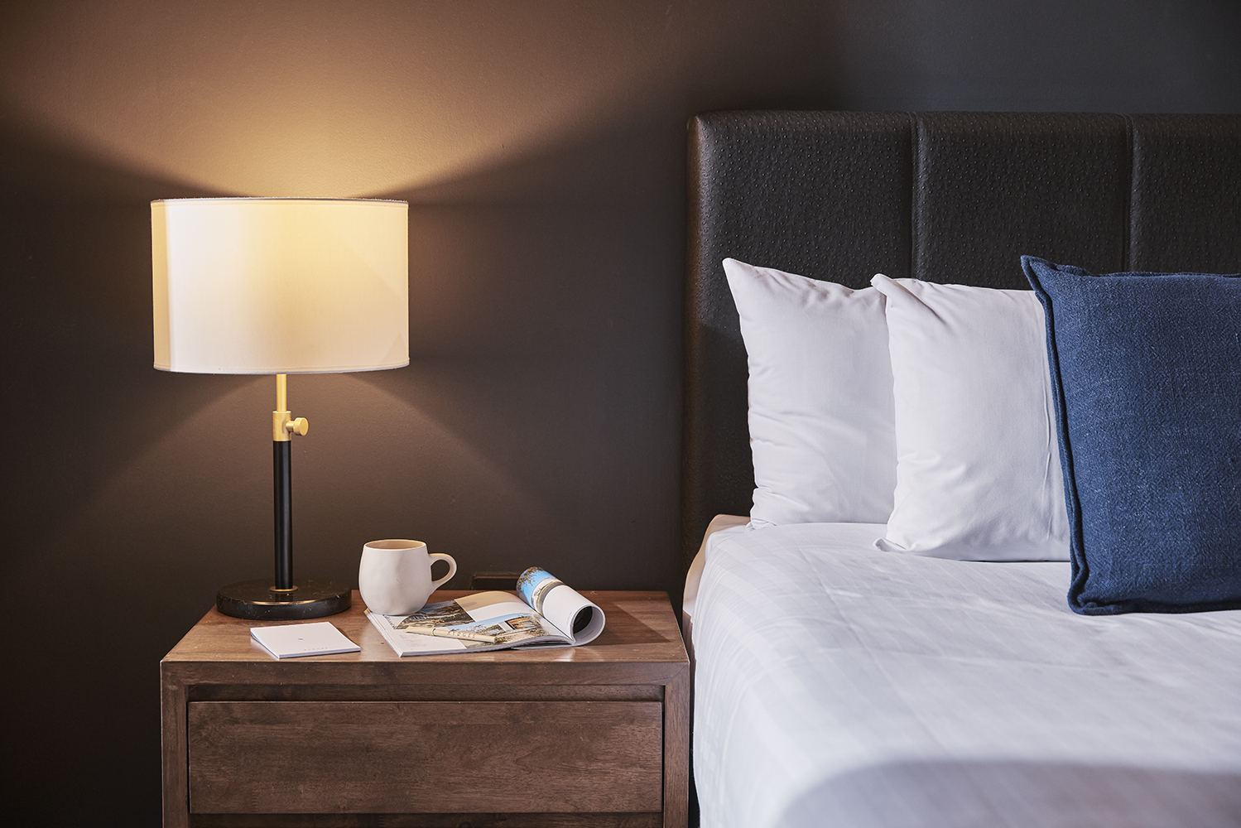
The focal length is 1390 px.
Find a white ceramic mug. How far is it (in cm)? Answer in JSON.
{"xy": [398, 575], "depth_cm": 184.3}
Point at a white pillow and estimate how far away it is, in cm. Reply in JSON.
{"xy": [973, 425], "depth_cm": 168.5}
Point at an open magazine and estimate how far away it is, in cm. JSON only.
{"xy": [497, 621], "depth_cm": 184.0}
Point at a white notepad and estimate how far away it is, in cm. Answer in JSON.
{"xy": [303, 639], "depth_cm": 178.0}
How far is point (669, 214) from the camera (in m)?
2.11
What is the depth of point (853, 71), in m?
2.11
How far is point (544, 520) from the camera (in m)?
2.15
